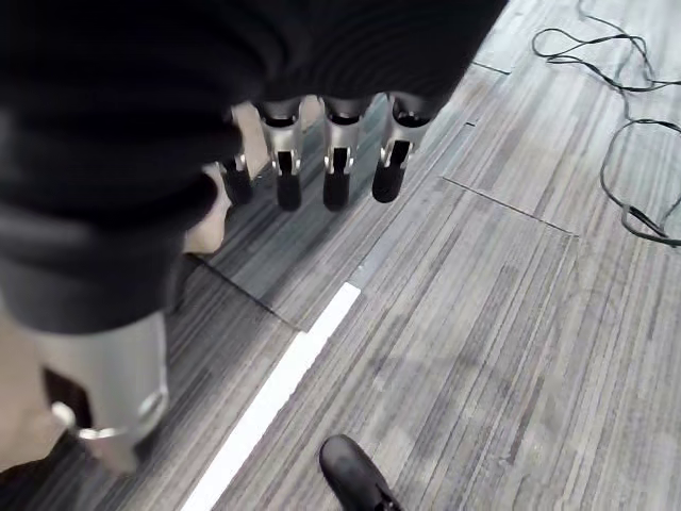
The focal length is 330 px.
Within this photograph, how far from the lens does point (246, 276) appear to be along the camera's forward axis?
25.72 inches

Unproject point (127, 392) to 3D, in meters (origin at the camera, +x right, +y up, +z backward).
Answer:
(-0.042, -0.024, -0.068)

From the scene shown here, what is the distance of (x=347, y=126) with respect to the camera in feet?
0.51

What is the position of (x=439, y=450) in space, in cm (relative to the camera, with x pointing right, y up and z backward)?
(16.9, -27.8, -53.1)

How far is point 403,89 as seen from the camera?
8.5 centimetres

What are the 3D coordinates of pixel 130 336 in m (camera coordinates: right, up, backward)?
(-0.038, -0.012, -0.063)

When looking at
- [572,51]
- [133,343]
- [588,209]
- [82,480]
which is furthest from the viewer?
[572,51]

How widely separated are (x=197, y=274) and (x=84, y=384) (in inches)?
24.87

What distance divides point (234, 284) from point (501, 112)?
785mm

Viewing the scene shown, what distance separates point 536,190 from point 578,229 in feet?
0.39

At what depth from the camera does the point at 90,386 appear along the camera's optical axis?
6.3 centimetres

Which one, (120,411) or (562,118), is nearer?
(120,411)

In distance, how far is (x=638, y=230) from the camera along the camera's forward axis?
693 millimetres

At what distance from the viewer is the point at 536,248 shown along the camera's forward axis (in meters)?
0.68

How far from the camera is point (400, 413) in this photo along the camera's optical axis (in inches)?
21.79

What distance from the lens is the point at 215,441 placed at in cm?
53.8

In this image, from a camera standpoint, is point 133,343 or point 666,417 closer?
point 133,343

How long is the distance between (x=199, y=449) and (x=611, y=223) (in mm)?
899

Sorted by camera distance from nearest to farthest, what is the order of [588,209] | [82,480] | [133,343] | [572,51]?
[133,343], [82,480], [588,209], [572,51]

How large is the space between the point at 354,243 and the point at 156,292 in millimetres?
633

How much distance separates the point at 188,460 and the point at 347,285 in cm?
39.0

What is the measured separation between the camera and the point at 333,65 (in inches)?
2.72

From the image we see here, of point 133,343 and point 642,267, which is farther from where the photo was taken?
point 642,267
